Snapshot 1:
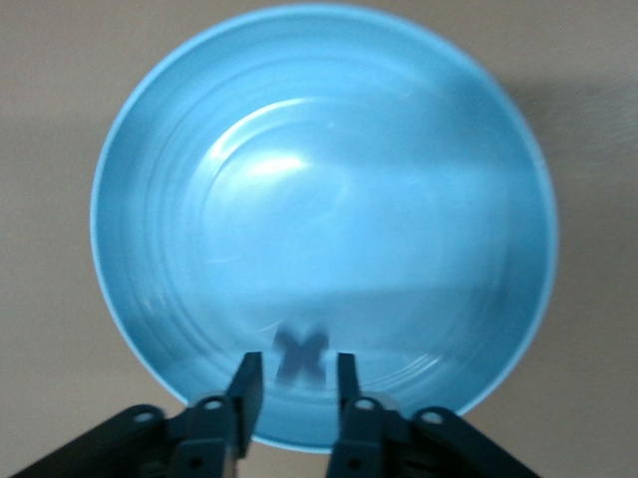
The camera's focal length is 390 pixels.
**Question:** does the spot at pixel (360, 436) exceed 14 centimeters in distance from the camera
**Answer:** no

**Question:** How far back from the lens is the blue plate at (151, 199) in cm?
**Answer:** 18.0 centimeters

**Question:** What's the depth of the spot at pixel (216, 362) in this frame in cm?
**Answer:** 20.2 centimeters

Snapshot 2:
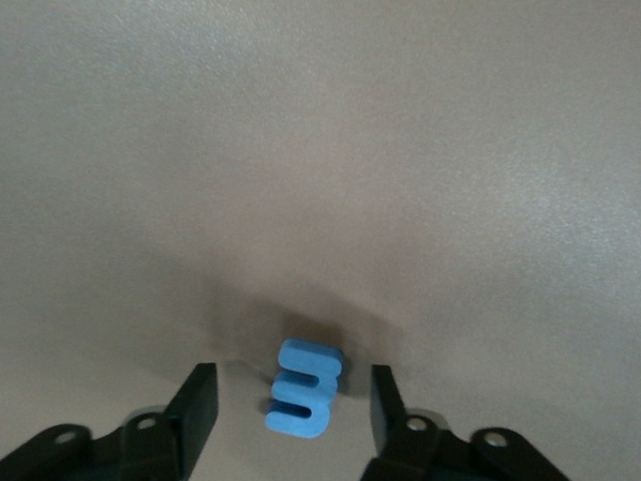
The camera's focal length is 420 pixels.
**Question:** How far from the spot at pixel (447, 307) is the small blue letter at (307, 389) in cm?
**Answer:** 5.9 centimeters

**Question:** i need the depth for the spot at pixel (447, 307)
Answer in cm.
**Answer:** 15.2 centimeters

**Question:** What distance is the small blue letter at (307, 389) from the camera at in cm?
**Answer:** 15.1 centimeters

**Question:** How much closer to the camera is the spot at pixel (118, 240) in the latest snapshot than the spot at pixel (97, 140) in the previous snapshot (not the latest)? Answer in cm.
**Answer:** 3.2 centimeters

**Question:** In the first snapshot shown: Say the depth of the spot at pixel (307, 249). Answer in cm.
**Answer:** 18.6 centimeters

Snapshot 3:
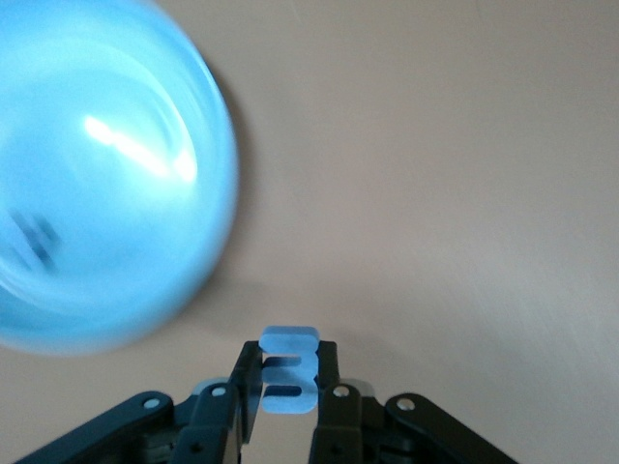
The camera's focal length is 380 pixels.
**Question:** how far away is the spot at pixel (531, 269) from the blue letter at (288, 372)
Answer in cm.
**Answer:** 15.9 centimeters

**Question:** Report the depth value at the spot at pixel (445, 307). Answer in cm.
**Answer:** 21.9 centimeters

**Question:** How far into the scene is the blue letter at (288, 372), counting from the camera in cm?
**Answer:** 14.5 centimeters

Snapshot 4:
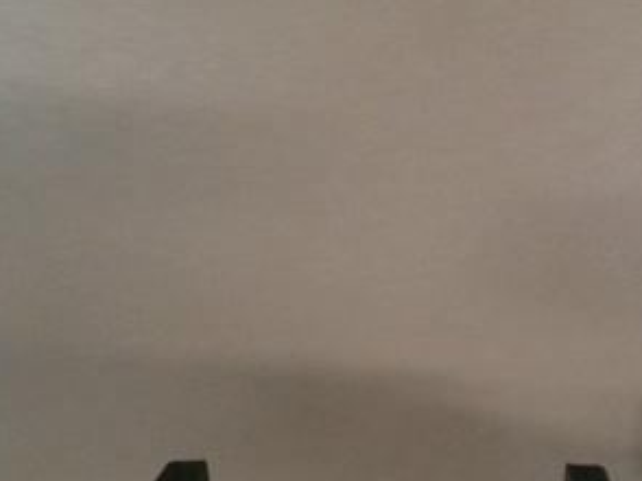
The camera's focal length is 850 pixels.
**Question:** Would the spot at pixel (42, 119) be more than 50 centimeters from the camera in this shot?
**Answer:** no

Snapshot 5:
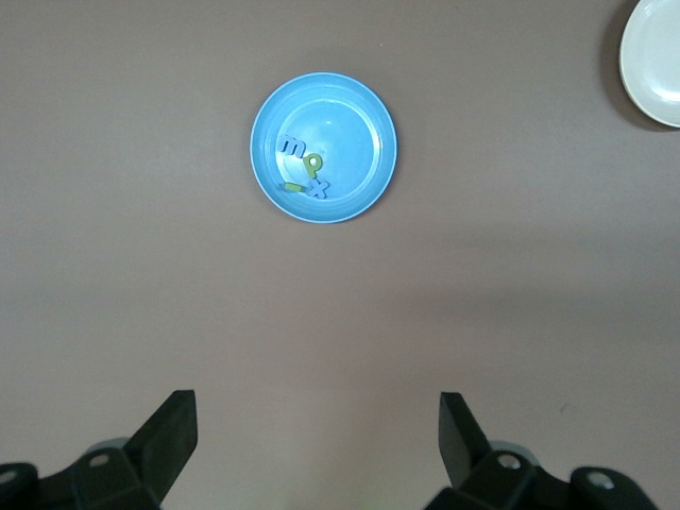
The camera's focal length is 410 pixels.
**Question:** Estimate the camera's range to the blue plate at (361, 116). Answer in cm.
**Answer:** 56.0 centimeters

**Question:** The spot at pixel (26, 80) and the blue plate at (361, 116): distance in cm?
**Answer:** 47.6 centimeters

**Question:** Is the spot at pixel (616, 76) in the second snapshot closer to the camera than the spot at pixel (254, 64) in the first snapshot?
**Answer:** yes

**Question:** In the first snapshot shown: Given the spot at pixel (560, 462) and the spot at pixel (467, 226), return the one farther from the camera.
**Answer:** the spot at pixel (560, 462)

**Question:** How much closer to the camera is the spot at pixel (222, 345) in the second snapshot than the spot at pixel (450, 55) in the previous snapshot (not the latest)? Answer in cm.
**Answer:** 5.2 centimeters

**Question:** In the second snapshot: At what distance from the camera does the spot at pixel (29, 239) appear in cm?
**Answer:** 15.8 centimeters

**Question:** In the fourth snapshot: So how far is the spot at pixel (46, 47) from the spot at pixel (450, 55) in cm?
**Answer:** 10.4 centimeters

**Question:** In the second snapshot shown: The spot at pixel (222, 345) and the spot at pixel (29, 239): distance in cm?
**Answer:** 8.4 centimeters

